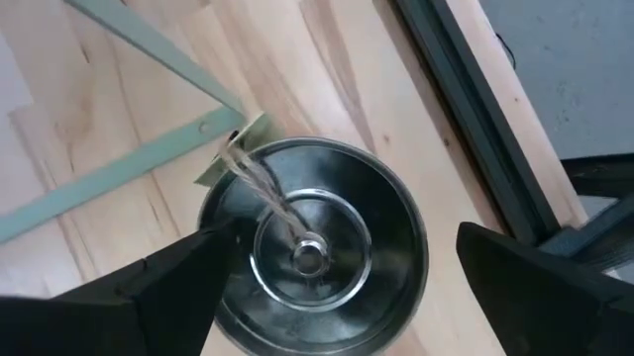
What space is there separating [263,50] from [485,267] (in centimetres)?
16.5

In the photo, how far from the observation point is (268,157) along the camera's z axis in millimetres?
114

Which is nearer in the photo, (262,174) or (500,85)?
(262,174)

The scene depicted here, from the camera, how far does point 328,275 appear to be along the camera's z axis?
0.11 m

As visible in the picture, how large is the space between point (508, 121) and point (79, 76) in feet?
0.85

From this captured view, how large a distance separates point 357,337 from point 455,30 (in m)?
0.16

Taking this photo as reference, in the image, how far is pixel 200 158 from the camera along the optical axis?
195 millimetres

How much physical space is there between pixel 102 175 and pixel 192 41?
0.332 feet

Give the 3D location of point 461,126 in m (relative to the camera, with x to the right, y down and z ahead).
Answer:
(0.078, -0.029, 0.174)

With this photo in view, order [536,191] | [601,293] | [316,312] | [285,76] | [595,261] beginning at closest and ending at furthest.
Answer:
[601,293] → [316,312] → [595,261] → [536,191] → [285,76]

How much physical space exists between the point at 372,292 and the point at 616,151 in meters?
1.18

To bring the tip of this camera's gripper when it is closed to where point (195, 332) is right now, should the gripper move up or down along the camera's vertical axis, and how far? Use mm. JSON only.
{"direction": "down", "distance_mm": 20}

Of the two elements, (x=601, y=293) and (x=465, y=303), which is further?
(x=465, y=303)

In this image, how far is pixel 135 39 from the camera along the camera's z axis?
91 mm

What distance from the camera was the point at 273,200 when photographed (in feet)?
0.37

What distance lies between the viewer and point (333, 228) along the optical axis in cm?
11.4

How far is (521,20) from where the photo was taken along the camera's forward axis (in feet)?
3.09

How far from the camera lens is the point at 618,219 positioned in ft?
0.48

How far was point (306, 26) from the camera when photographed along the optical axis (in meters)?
0.19

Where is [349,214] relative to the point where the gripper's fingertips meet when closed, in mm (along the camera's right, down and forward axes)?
(1, -6, 5)

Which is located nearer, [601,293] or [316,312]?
[601,293]

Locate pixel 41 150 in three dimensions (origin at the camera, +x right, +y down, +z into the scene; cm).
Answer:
(-17.7, -1.9, 20.4)

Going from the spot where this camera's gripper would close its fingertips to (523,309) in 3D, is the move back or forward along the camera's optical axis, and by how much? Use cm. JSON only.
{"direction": "back", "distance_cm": 3.2}

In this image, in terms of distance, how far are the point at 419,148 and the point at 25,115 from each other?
0.817 feet

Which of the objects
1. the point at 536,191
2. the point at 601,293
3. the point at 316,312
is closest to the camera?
the point at 601,293

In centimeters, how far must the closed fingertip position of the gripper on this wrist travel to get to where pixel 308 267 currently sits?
1.8

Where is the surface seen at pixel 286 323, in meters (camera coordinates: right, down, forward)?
(-0.011, 0.051, 0.113)
